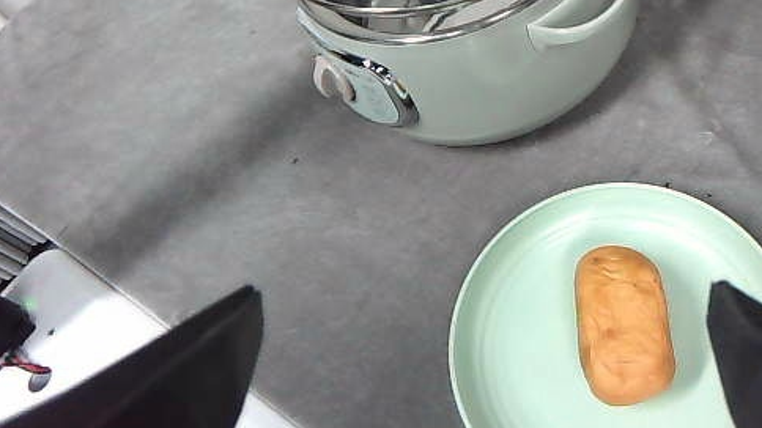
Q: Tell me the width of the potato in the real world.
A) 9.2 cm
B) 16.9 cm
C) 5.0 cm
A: C
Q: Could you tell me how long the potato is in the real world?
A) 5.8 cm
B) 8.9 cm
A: B
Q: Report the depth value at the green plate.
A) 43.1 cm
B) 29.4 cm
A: A
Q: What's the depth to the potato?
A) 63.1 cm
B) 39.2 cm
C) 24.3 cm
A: B
